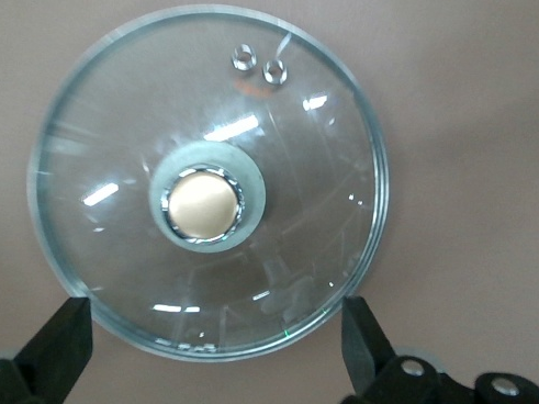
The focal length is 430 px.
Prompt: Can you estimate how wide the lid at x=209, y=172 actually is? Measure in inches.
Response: 9.5 in

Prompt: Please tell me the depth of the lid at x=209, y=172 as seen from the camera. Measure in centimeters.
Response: 24.2 cm

